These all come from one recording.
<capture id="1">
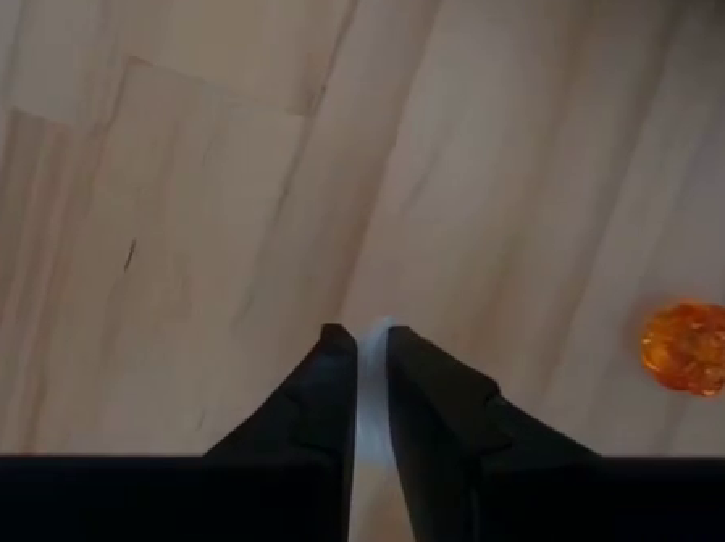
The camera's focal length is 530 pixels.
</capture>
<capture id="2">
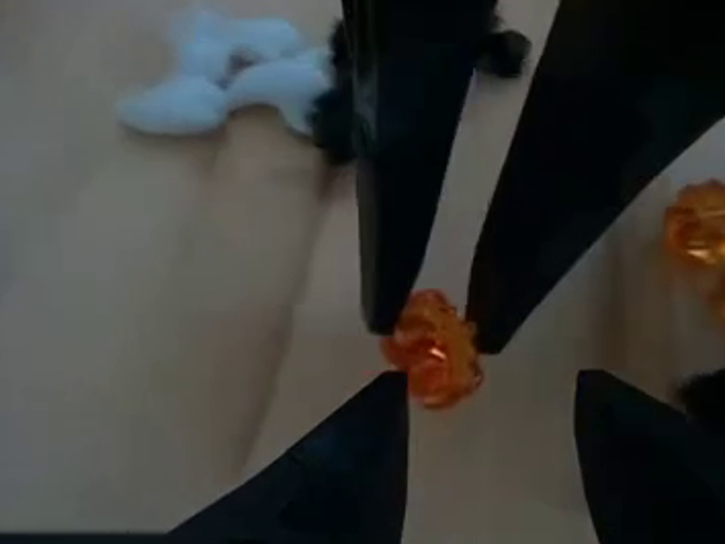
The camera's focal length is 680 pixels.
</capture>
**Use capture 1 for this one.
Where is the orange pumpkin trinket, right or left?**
Right

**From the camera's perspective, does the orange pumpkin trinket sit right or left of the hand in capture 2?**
Right

